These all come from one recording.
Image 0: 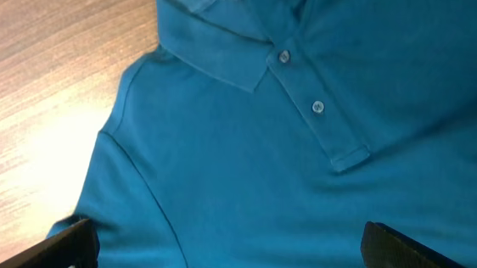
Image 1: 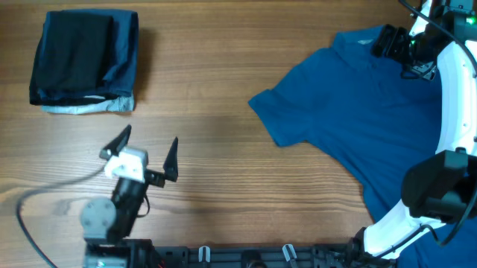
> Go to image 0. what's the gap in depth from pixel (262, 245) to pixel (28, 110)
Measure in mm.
46 mm
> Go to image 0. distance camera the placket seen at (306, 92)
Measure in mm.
279 mm
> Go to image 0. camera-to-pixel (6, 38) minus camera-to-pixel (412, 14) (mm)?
89 mm
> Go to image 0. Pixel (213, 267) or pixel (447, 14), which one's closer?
pixel (447, 14)
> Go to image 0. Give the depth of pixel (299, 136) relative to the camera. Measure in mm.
284 mm
